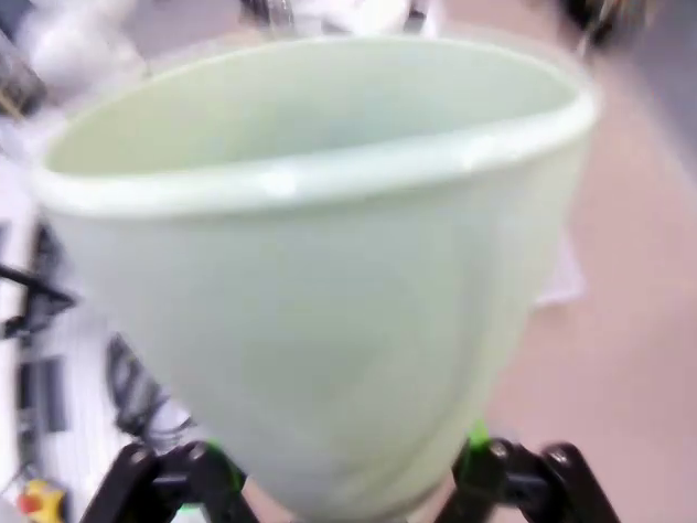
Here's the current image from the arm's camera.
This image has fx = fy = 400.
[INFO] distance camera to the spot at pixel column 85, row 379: 59 cm
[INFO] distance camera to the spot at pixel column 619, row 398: 32 cm
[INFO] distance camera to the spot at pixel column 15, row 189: 74 cm
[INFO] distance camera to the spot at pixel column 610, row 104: 45 cm
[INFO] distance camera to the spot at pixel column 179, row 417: 54 cm
